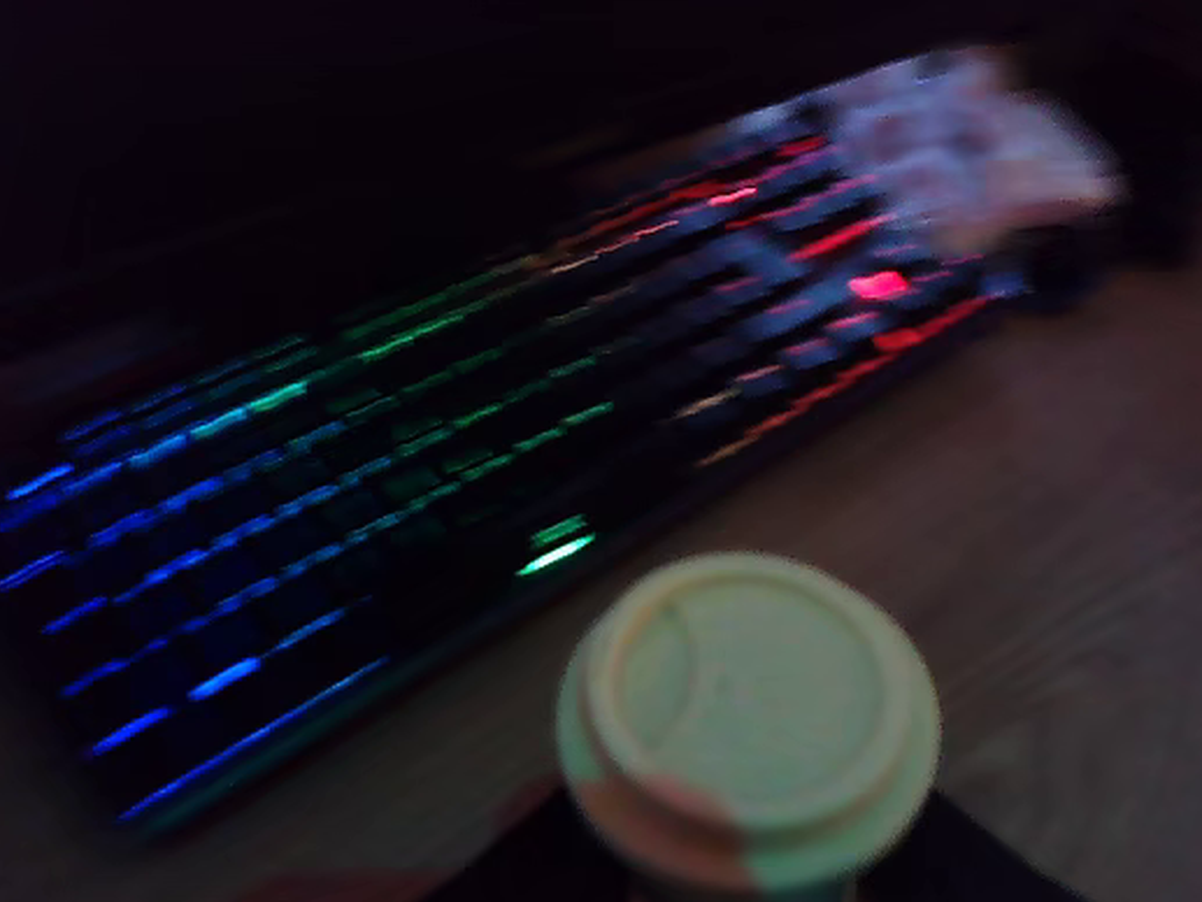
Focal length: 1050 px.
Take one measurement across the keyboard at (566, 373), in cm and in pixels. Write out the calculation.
Actual size ≈ 33.1 cm
Edge pixels: (27, 669), (881, 201)
Size in pixels = sqrt((881 - 27)^2 + (669 - 201)^2) = 974 px
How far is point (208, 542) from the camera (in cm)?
28.2
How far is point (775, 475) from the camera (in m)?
0.371
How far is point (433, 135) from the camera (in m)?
0.258
